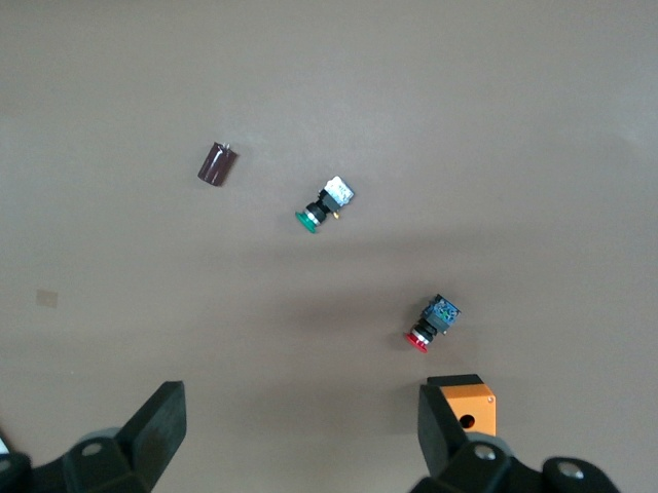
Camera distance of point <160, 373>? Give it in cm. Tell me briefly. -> Looks like 58.3 centimetres.
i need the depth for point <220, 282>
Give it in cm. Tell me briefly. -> Estimated at 56.1 centimetres.
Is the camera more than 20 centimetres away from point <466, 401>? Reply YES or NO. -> YES
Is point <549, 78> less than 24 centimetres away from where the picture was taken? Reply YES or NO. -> NO
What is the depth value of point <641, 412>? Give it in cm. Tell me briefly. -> I'd say 58.8 centimetres.
